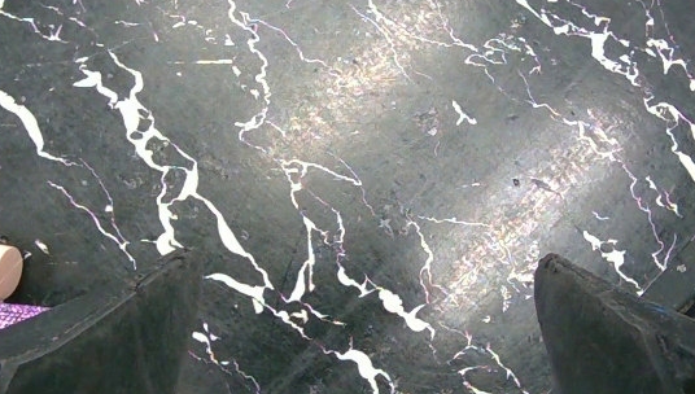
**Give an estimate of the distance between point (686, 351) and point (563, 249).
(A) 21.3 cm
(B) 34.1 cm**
(A) 21.3 cm

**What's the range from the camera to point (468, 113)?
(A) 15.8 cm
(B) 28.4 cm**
(B) 28.4 cm

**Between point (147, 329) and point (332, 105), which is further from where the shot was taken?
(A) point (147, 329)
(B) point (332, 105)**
(B) point (332, 105)

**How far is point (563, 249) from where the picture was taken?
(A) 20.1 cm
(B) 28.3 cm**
(B) 28.3 cm

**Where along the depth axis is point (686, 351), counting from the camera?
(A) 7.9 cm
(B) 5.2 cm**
(A) 7.9 cm

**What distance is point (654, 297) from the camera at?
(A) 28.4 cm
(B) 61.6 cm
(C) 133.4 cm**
(A) 28.4 cm

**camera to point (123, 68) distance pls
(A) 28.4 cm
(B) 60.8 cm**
(A) 28.4 cm

